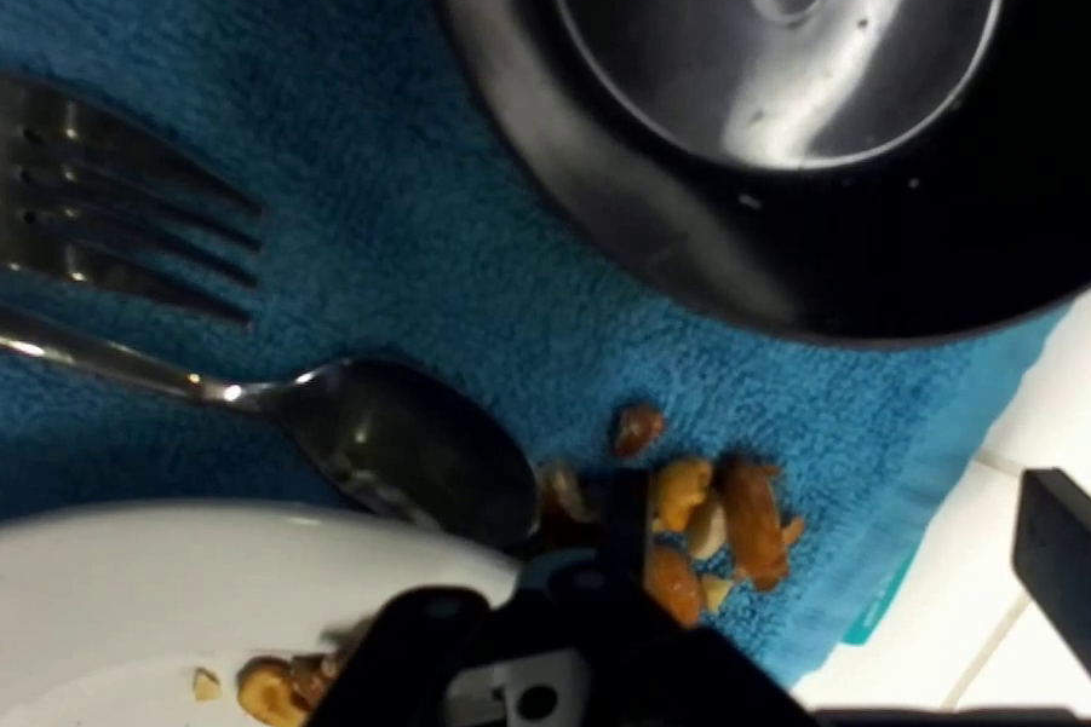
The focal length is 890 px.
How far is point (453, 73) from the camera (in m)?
0.136
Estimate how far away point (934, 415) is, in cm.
17.2
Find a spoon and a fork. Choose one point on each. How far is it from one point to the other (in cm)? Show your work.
Spoon: at (412, 450), depth ≈ 16.0 cm
Fork: at (46, 190), depth ≈ 13.5 cm
Difference in the image plane ≈ 6.3 cm
Depth difference = 16.0 - 13.5 = 2.5 cm
Straight-line distance = √(difference in the image plane² + depth difference²) = √(6.3² + 2.5²) = 6.8 cm
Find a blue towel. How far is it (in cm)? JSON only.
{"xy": [277, 61], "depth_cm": 13.2}
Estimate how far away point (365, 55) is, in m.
0.133
